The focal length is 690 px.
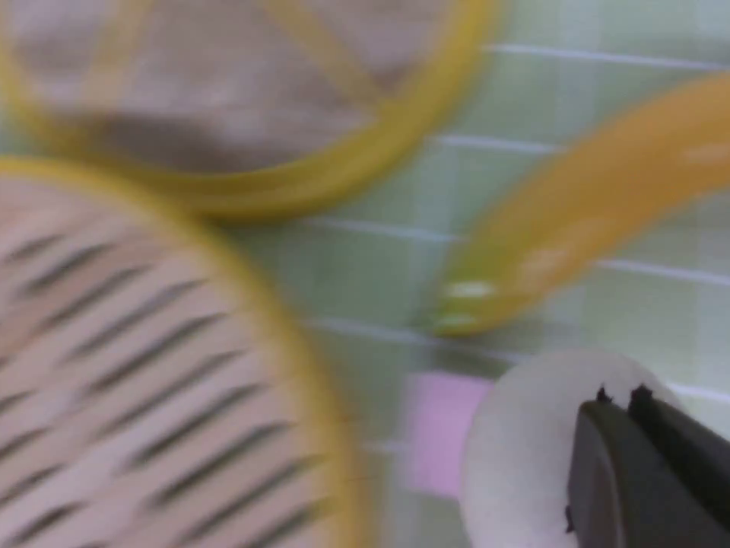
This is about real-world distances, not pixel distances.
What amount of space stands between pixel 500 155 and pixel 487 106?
0.021 m

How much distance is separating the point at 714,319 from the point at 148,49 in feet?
0.773

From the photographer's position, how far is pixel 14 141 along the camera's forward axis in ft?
0.990

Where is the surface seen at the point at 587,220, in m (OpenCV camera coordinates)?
(0.071, -0.017, 0.221)

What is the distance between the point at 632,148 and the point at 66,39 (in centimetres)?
24.1

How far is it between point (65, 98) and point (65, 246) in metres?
0.080

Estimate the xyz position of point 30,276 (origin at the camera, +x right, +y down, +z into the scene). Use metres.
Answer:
(-0.117, 0.001, 0.240)

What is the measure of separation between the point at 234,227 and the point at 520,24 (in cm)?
13.7

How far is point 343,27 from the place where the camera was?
0.826 ft

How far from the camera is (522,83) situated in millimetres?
267

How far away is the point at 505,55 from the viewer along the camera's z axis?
0.884 feet

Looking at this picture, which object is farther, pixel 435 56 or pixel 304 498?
pixel 435 56

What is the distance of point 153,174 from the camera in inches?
10.25

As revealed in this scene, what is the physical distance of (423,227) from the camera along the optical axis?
260 mm

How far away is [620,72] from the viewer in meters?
0.261

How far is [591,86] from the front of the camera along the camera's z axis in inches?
10.30

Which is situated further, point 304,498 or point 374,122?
point 374,122

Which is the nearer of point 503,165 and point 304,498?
point 304,498

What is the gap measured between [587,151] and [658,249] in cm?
4.4

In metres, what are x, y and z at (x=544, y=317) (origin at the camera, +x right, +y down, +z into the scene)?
(0.063, 0.015, 0.244)

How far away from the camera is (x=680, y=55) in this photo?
25.9 cm
